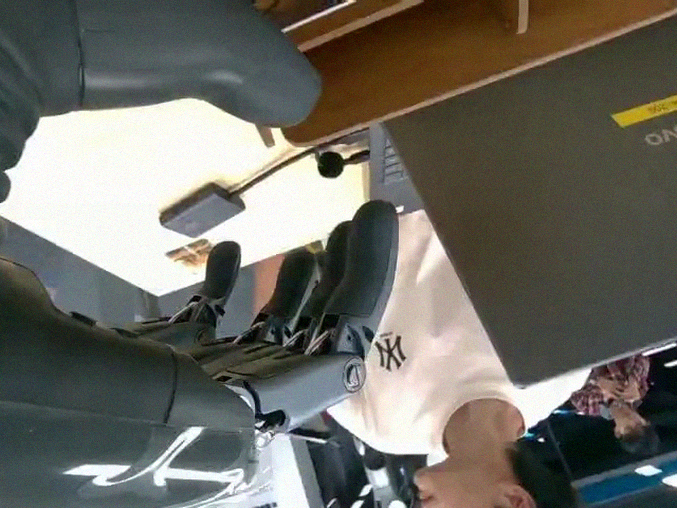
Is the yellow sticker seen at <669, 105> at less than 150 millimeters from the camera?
Nope.
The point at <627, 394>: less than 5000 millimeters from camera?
Yep.
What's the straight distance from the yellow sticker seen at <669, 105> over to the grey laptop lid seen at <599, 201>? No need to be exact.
101 millimeters.
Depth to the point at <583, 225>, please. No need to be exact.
287 millimeters.
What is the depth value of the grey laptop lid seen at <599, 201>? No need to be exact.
294 millimeters.
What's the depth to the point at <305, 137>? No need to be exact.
172 millimeters.
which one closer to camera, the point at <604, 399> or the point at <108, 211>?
The point at <108, 211>.
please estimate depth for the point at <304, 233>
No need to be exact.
596 millimeters.
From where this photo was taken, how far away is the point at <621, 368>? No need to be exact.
2793 millimeters.
